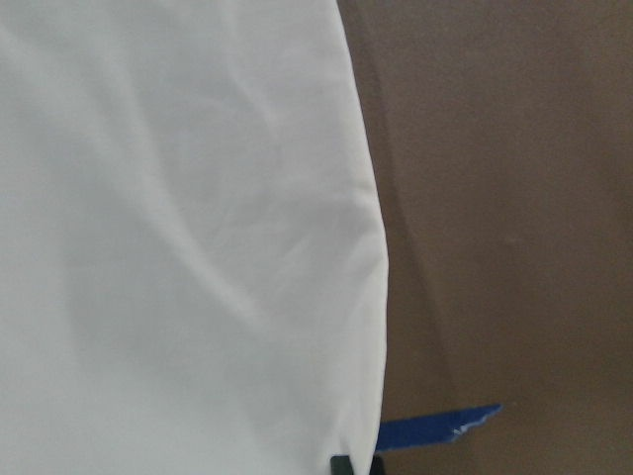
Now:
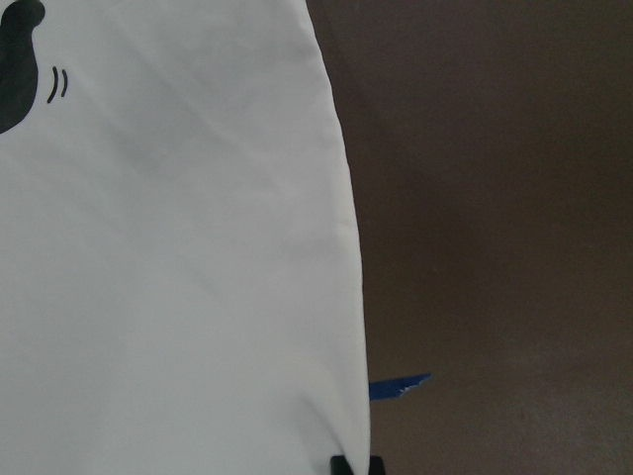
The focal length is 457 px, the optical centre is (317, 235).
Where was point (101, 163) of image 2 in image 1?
out of view
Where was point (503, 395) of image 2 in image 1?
[606, 437]
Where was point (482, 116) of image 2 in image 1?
[579, 18]
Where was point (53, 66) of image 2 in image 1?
out of view
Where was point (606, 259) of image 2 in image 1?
out of view
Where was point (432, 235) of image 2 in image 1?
[504, 189]
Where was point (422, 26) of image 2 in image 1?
out of view
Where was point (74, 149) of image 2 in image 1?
out of view
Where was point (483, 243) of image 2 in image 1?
[579, 205]
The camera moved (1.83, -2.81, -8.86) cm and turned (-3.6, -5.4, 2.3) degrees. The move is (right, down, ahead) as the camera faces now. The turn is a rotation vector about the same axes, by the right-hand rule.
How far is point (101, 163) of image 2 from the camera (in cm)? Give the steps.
Match in image 1: out of view, so can't triangulate
Depth ≈ 26.8 cm
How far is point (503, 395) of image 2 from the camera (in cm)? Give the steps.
Match in image 1: (606, 437)
Lens distortion: small
Without the rotation = (606, 437) rotated by (3.6, 5.4, -2.3) degrees = (670, 403)
Shift in x = 670 − 503 = 167 px
Pixels from centre = 670 − 317 = 353 px
Depth = (focal length × move right − pixels from centre × move ahead) / shift = (457 × 1.83 − 353 × (-8.86)) / 167 = (836.31 − (-3127.58)) / 167 = 3963.89 / 167 = 23.7 cm
